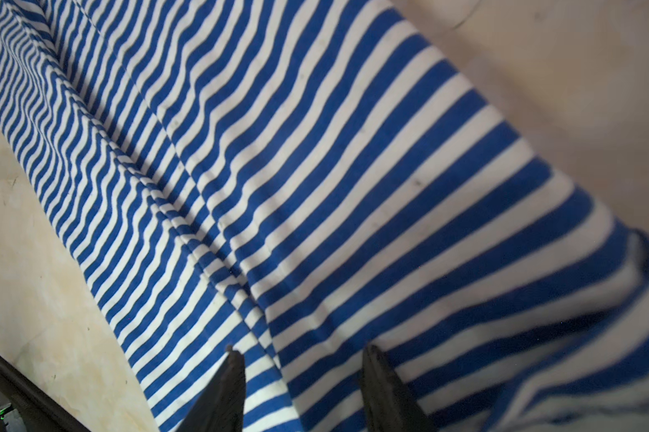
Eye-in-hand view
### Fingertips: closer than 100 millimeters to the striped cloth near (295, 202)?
yes

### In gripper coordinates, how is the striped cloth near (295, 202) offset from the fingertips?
left 2 millimeters, up 43 millimeters and forward 28 millimeters

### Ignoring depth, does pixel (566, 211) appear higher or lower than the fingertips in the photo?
higher

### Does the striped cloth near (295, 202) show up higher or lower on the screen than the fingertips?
higher

